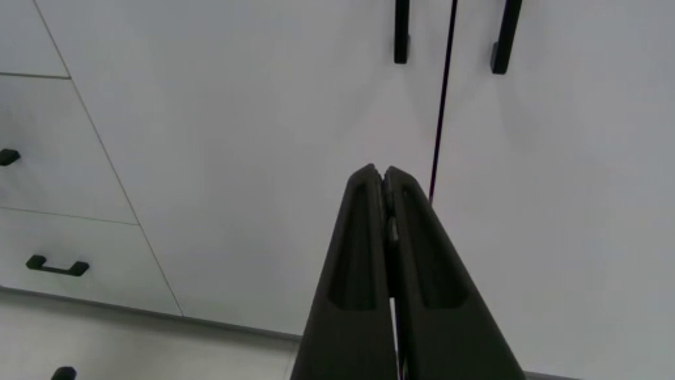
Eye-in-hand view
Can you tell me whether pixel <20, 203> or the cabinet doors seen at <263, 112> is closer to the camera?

The cabinet doors seen at <263, 112>

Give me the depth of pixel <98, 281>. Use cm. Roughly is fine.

Around 71 centimetres

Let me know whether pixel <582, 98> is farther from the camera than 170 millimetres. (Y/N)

Y

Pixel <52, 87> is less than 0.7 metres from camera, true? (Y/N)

Y

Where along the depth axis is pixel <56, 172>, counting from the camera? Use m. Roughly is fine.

Around 0.56 metres

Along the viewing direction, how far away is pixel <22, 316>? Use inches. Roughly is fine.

Around 34 inches

